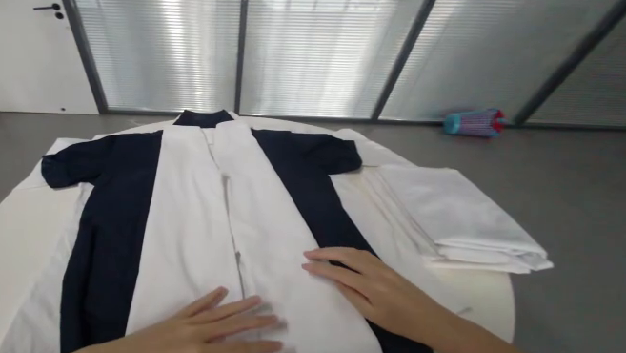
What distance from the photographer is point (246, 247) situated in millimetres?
420

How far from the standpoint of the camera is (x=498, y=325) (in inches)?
17.24

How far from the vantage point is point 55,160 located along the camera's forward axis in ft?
1.655

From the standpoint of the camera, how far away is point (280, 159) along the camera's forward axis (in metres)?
0.671

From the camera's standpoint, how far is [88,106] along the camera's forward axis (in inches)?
76.28

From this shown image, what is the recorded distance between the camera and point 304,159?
0.678 meters

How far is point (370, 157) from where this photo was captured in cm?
72.3

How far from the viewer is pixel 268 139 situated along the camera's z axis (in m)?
0.717

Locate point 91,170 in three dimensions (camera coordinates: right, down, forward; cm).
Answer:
(-42.7, -1.2, 50.1)

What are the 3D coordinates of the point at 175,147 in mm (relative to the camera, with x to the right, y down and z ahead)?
(-293, -81, 605)

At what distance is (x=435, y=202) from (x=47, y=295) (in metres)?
0.542

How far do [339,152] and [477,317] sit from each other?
1.333ft

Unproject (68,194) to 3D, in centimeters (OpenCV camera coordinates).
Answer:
(-42.6, 4.8, 44.6)

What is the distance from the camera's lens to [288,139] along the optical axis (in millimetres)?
720
